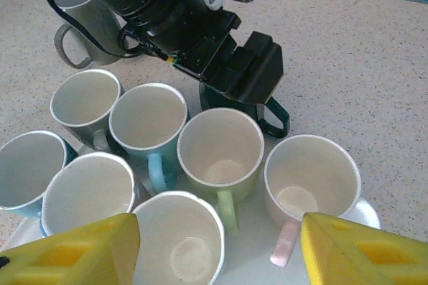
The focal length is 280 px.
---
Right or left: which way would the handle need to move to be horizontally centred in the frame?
Left.
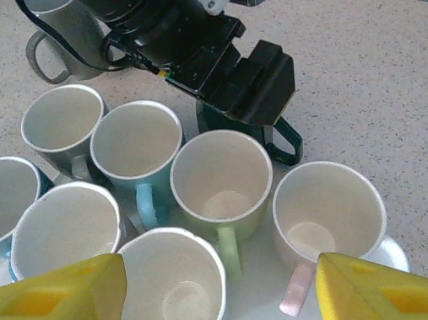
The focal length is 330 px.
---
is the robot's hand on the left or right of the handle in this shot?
Left.
